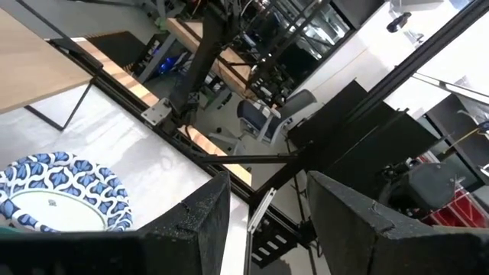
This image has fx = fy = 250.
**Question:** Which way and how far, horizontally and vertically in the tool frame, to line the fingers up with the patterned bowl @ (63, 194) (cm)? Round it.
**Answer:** The gripper should go 32 cm left and 17 cm down.

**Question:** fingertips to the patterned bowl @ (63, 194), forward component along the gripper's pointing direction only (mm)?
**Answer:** I'd say 256 mm.

